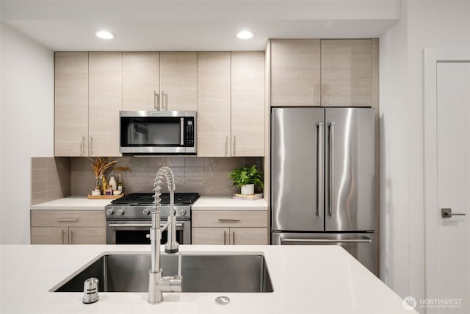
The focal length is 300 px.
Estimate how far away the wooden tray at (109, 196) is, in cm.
316.0
